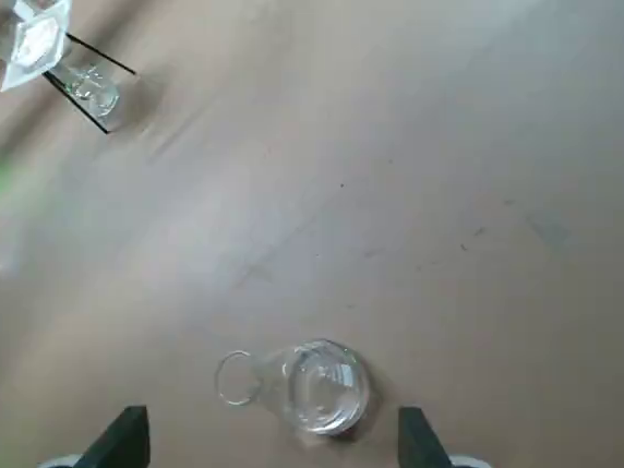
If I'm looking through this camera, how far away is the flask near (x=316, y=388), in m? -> 0.400m
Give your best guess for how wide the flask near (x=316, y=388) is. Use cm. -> 8.0cm
